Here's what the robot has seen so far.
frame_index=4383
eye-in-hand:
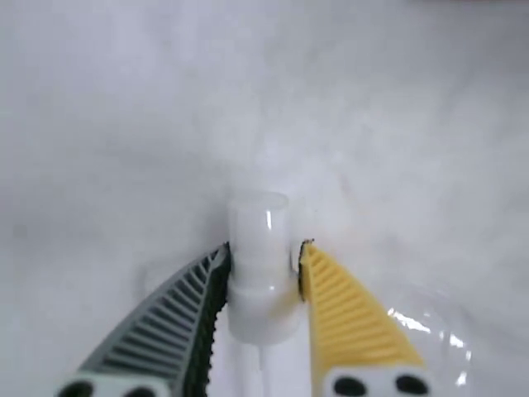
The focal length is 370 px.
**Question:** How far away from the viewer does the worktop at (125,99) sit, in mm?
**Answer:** 115

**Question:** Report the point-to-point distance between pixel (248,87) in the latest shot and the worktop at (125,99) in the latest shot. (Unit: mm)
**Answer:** 38

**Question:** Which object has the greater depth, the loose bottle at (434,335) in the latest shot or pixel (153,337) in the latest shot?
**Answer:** loose bottle at (434,335) in the latest shot

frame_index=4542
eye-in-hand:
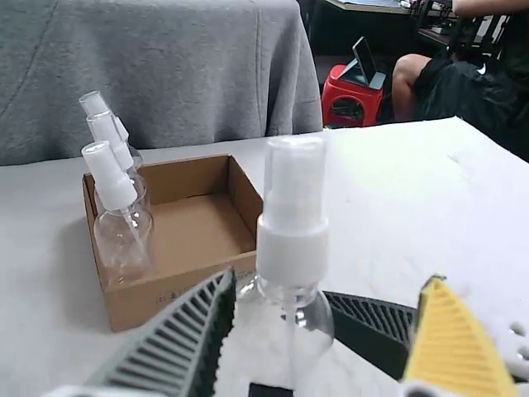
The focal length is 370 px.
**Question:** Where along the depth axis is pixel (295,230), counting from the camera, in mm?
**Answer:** 116

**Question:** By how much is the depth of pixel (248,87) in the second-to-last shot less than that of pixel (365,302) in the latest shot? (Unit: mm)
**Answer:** 40

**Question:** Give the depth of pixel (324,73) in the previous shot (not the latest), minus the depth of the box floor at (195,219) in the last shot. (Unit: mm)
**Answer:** -345

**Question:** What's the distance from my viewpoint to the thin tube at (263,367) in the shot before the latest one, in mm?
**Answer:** 146

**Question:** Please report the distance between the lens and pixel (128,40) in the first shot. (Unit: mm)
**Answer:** 109

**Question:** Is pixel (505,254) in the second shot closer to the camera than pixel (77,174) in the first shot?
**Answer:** Nope.

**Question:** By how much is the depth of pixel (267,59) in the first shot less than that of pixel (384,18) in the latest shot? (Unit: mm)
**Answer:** 1940

